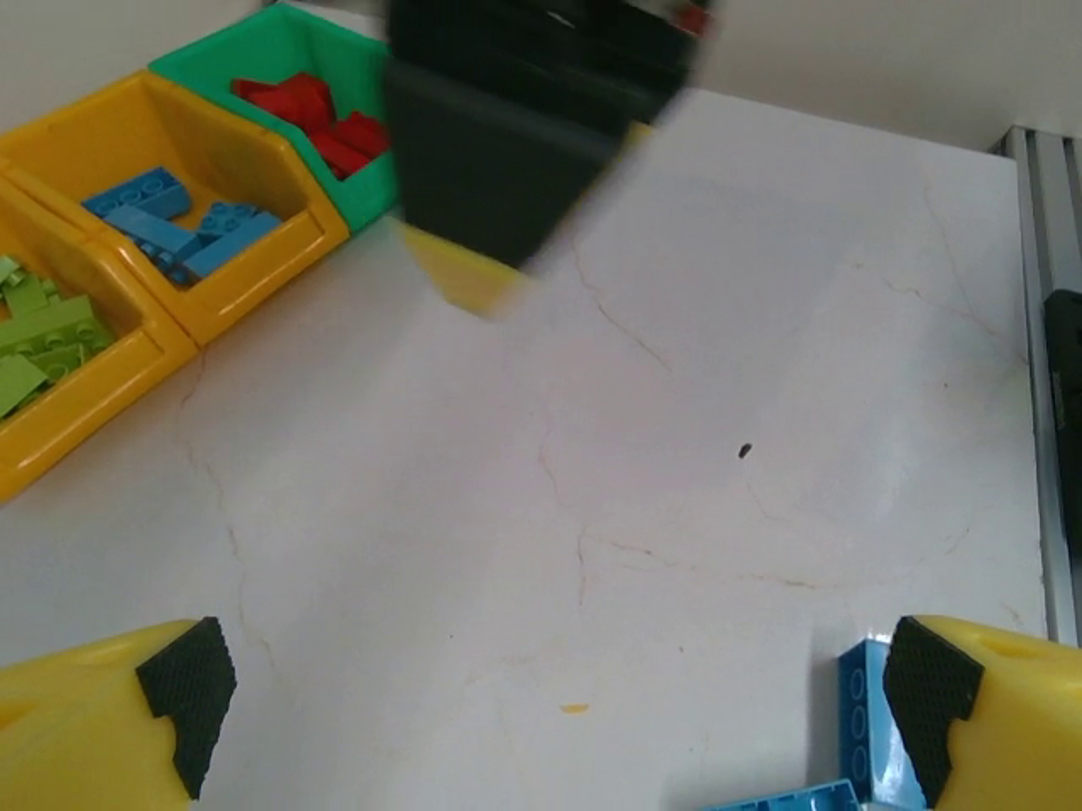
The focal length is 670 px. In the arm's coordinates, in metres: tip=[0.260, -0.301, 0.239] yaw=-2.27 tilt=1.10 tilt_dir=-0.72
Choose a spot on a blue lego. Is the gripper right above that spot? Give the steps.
Blue lego: at (876, 764)
Spot straight below the gripper: below the picture
Error right in the picture ≈ 0.130 m
Error up in the picture ≈ 0.014 m
Picture right, in the arm's axes = (cos(yaw), sin(yaw)) = (cos(-2.27), sin(-2.27)) = (-0.644, -0.765)
Picture up, in the arm's axes = (-sin(yaw), cos(yaw)) = (0.765, -0.644)
Move = error right * picture right + error up * picture up = 0.130 * (-0.644, -0.765) + 0.014 * (0.765, -0.644) = (-0.073, -0.108) m
Goal = tip + move = (0.260, -0.301) + (-0.073, -0.108) = (0.187, -0.409) m
Distance to move = sqrt((-0.073)^2 + (-0.108)^2) = 0.130 m
Lined up (within 0.02 m)? 0.130 >= 0.02, so no
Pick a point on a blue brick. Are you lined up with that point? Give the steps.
Blue brick: at (254, 228)
Spot straight below the gripper: below the picture
Error right in the picture ≈ -0.180 m
Error up in the picture ≈ 0.314 m
Picture right, in the arm's axes = (cos(yaw), sin(yaw)) = (cos(-2.27), sin(-2.27)) = (-0.644, -0.765)
Picture up, in the arm's axes = (-sin(yaw), cos(yaw)) = (0.765, -0.644)
Move = error right * picture right + error up * picture up = -0.180 * (-0.644, -0.765) + 0.314 * (0.765, -0.644) = (0.356, -0.065) m
Goal = tip + move = (0.260, -0.301) + (0.356, -0.065) = (0.616, -0.366) m
Distance to move = sqrt(0.356^2 + (-0.065)^2) = 0.362 m
Lined up (within 0.02 m)? 0.362 >= 0.02, so no
